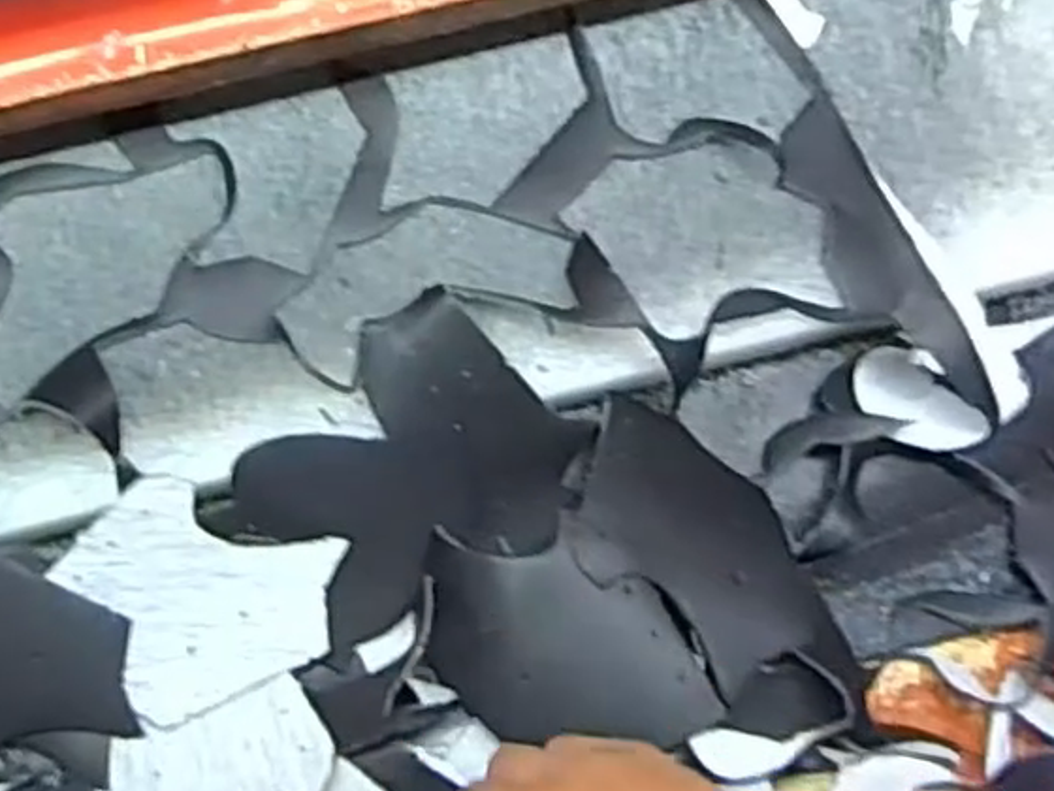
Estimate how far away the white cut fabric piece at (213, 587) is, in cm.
49.3
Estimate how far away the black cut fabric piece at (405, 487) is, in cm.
50.9
